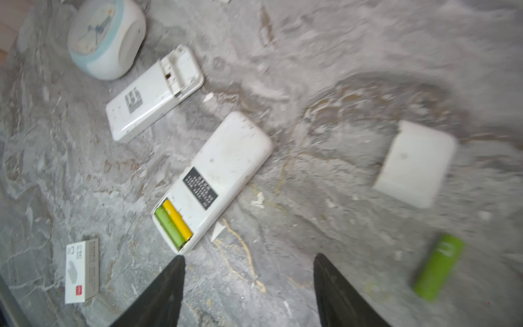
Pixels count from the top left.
Where does the green battery at column 447, row 251 sit laterally compared with the fingertips in m? Number only. Use signs: + is left.
Answer:
-0.130
How far must the jaws travel forward to reach the level of the green battery at column 447, row 251 in m? Number only.
Answer:
0.017
